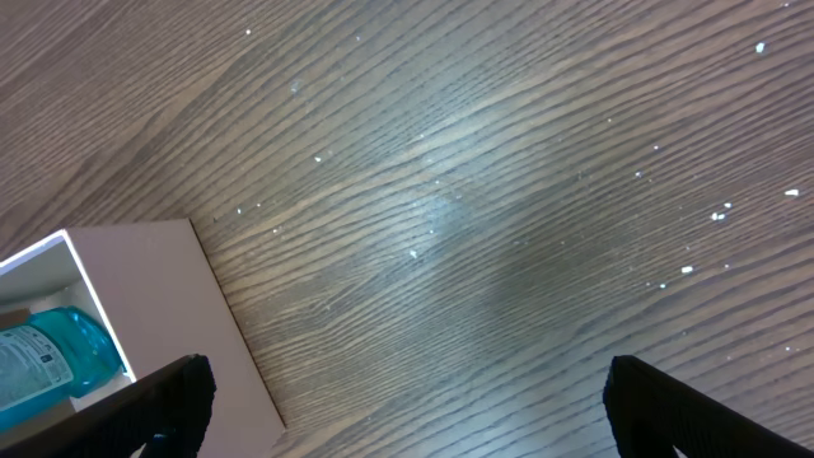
(1) Can you confirm the bottle lies to the right of the end effector? Reply YES or NO.
Solution: NO
(2) Estimate how much forward motion is left before the fingertips draw level with the bottle. (Unit: millimetres) Just the number.
Solution: 167
